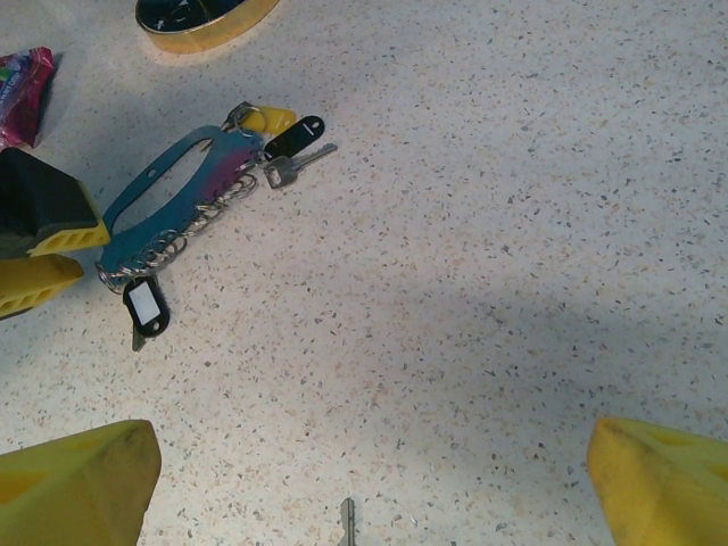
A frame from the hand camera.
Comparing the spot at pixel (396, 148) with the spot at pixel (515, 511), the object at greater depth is the spot at pixel (396, 148).
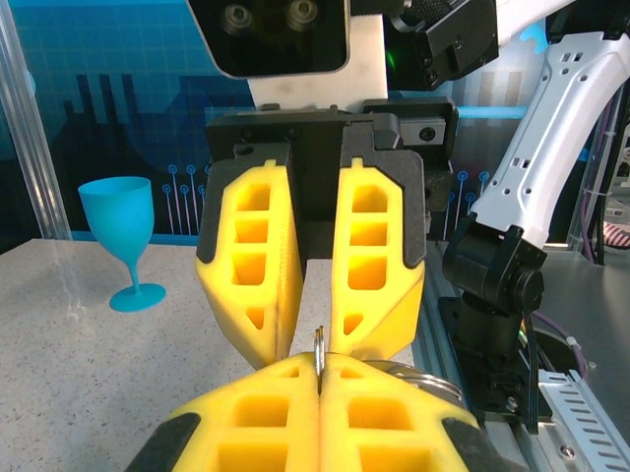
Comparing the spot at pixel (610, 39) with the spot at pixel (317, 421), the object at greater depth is the spot at pixel (610, 39).
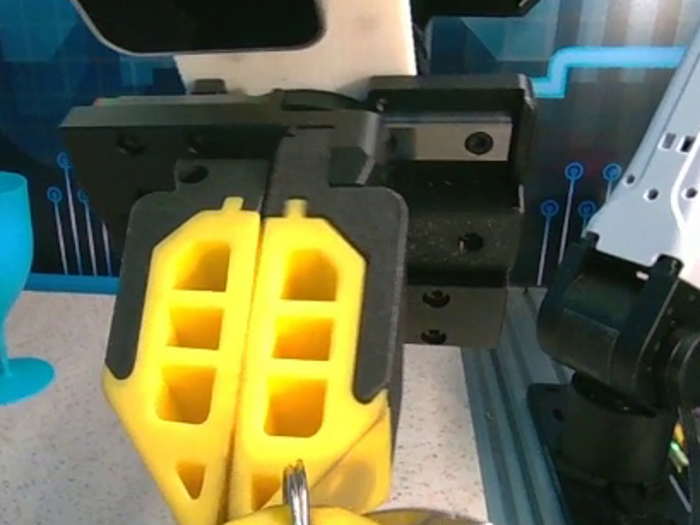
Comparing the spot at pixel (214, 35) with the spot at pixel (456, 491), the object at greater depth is the spot at pixel (456, 491).
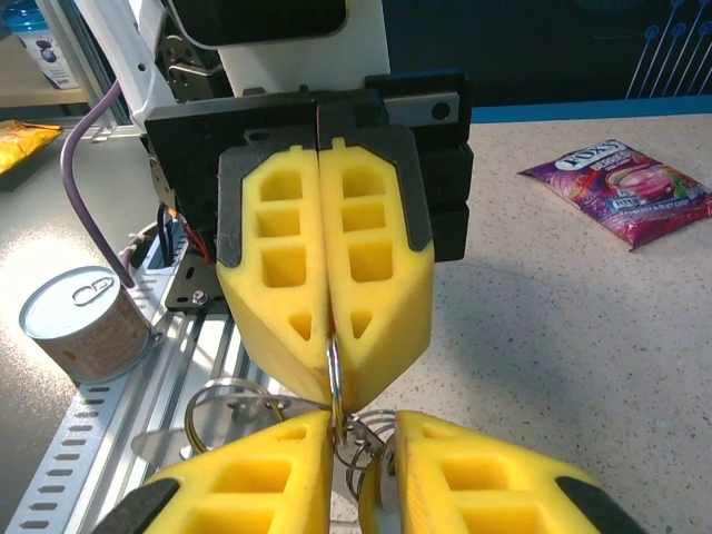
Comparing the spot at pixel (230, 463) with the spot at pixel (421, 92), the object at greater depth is the spot at pixel (421, 92).
